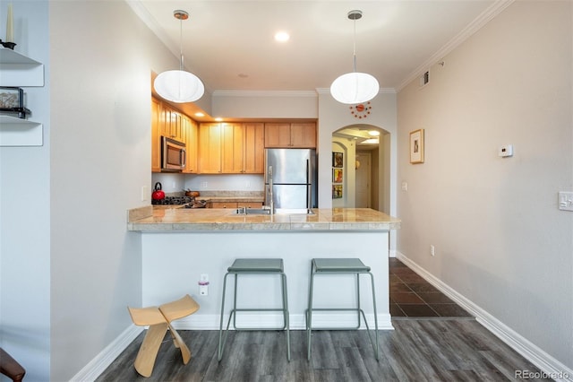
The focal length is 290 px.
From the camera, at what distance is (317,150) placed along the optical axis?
4.63 metres

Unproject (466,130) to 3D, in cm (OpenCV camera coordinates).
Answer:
(170, -57, 272)

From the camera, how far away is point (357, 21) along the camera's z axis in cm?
251

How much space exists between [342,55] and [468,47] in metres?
1.21

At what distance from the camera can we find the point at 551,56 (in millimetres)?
1827

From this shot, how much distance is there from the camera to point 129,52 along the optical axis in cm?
219

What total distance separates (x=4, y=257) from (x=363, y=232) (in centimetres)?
224

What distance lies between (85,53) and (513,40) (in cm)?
294

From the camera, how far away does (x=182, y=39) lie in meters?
2.85

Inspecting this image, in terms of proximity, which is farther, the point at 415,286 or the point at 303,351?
the point at 415,286

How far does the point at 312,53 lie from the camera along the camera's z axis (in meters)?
3.16

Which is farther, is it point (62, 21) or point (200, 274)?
point (200, 274)

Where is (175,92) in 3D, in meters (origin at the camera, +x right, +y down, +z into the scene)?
(-0.87, -0.77, 2.25)

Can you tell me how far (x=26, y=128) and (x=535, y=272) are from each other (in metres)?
3.15

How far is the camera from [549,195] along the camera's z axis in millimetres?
1850

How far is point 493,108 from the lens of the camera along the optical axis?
235 centimetres

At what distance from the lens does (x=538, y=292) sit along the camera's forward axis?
1928mm

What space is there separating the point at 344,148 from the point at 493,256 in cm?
503

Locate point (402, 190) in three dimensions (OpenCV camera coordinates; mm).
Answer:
(1697, -7, 4195)

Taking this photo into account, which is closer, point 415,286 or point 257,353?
point 257,353

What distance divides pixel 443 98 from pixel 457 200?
1.13 m

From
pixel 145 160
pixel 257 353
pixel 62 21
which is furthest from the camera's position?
pixel 145 160

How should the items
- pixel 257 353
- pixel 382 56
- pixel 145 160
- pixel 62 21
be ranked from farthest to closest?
pixel 382 56
pixel 145 160
pixel 257 353
pixel 62 21
